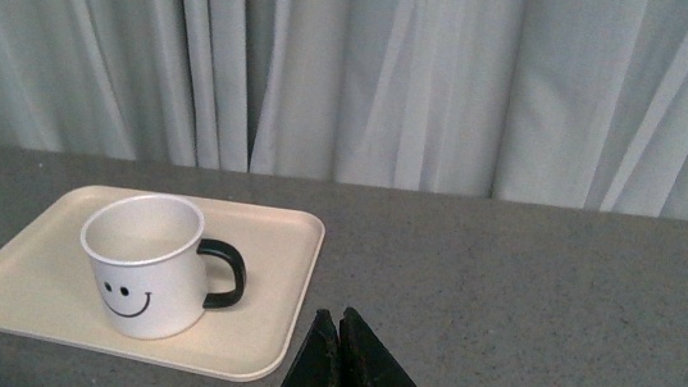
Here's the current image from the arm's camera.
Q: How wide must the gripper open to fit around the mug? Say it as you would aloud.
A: ten centimetres
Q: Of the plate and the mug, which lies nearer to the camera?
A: the mug
